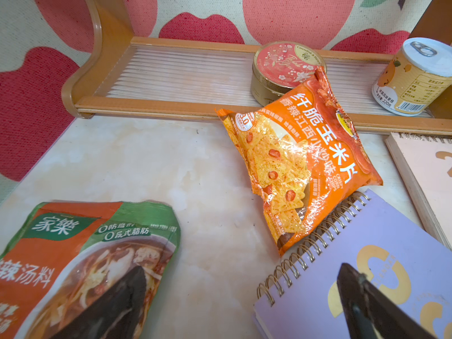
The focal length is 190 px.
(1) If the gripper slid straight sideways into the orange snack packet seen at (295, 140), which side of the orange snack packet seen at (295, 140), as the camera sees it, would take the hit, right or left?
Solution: left
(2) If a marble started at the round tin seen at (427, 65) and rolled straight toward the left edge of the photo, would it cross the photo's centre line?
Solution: yes
